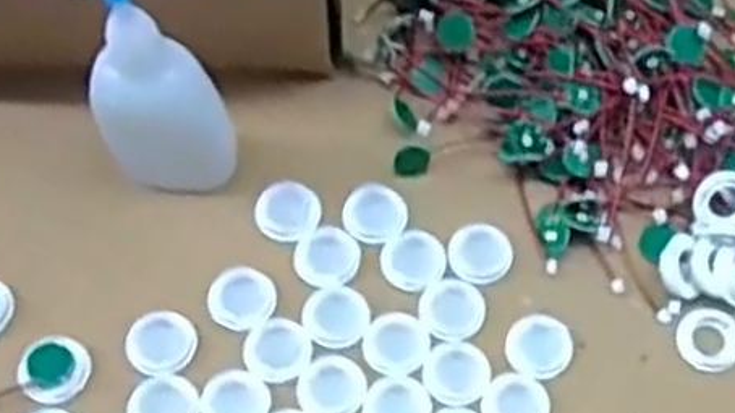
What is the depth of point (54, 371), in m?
0.37
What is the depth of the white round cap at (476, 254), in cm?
39.8
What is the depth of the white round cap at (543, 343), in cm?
38.6
